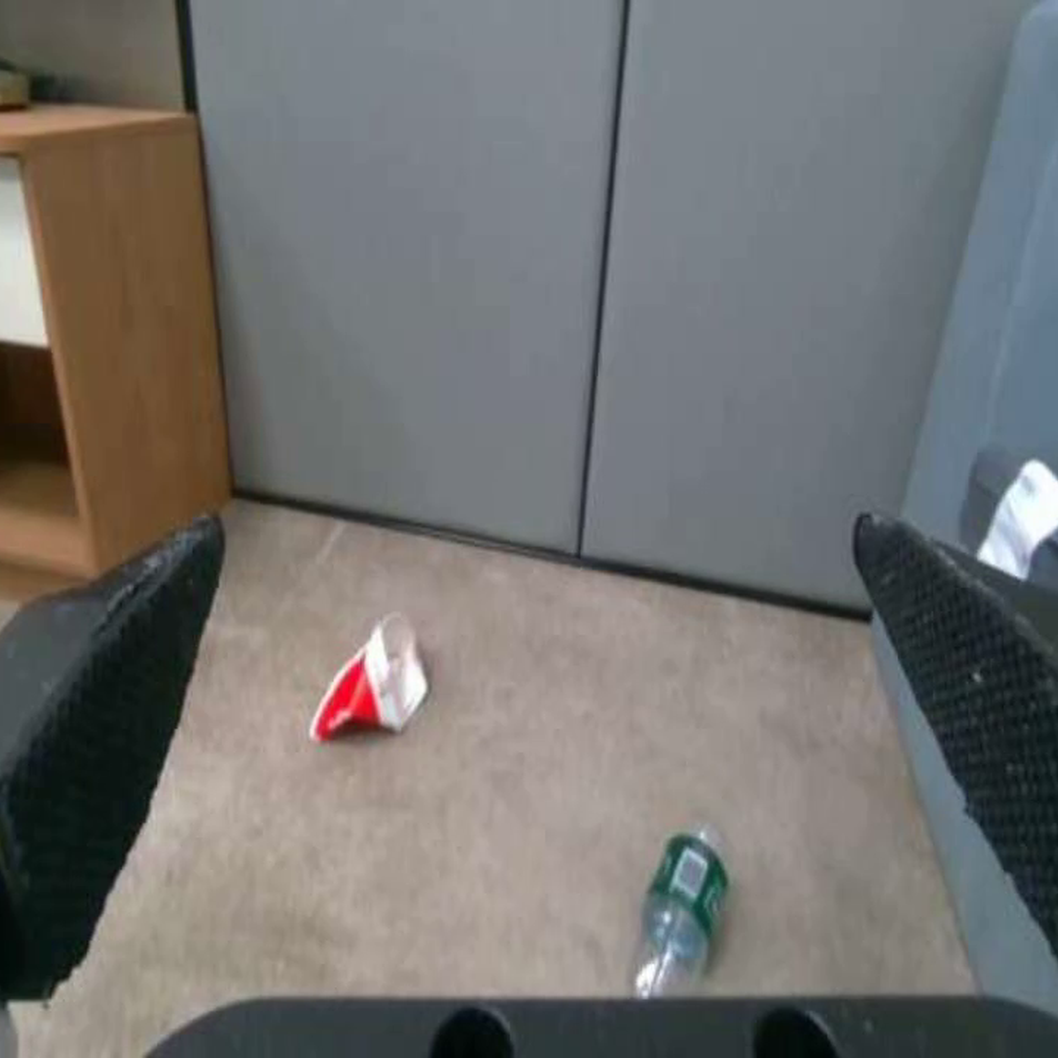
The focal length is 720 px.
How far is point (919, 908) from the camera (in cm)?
64.0
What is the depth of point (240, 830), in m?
0.681
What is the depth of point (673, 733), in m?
0.798
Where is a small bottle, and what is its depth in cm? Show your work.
Location: (688, 891)
Opposite edges: (643, 903), (717, 924)
Apparent span = sqrt((717 - 643)**2 + (924 - 903)**2) = 77 px
Real span ~ 5.9 cm
Distance from the camera = focal length * real span / apparent span = 720 * 5.9 / 77 = 55.2 cm
